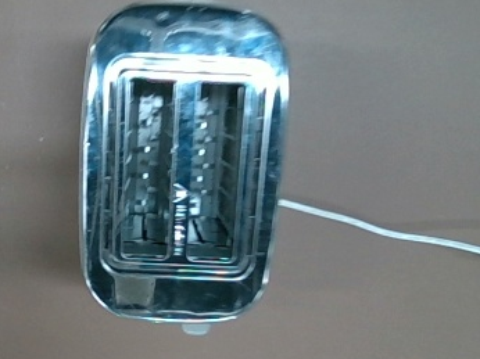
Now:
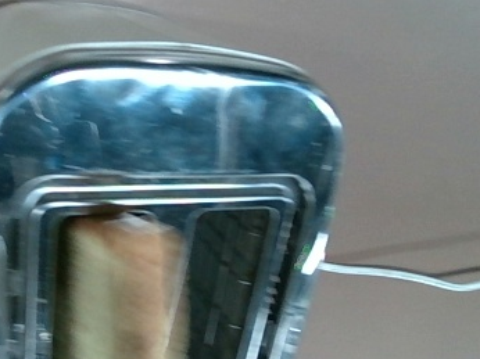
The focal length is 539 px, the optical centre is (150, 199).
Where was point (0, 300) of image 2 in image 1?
[105, 124]
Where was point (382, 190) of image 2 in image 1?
[426, 167]
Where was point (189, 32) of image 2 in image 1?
hidden
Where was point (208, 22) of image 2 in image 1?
hidden
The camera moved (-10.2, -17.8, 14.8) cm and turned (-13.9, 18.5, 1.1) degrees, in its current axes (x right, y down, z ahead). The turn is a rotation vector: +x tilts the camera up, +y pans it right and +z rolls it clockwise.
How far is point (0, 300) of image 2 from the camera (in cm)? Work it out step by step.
Match in image 1: (105, 124)
Lens distortion: small
Corrected for the turn = (105, 124) rotated by (13.9, -18.5, -1.1) degrees = (-96, -29)
Parallax in y = -29 - 300 = -329 px
Pixels from centre = -29 - 199 = -228 px
Depth = (focal length * move down - pixels from centre * move ahead) / parallax = (539 * (-17.8) - (-228) * 14.8) / (-329) = (-9594.2 - (-3374.4)) / (-329) = -6219.8 / (-329) = 18.9 cm
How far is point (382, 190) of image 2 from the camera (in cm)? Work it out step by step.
Match in image 1: (426, 167)
Lens distortion: small
Corrected for the turn = (426, 167) rotated by (13.9, -18.5, -1.1) degrees = (236, 37)
Parallax in y = 37 - 190 = -153 px
Pixels from centre = 37 - 199 = -162 px
Depth = (focal length * move down - pixels from centre * move ahead) / parallax = (539 * (-17.8) - (-162) * 14.8) / (-153) = (-9594.2 - (-2397.6)) / (-153) = -7196.6 / (-153) = 47.0 cm
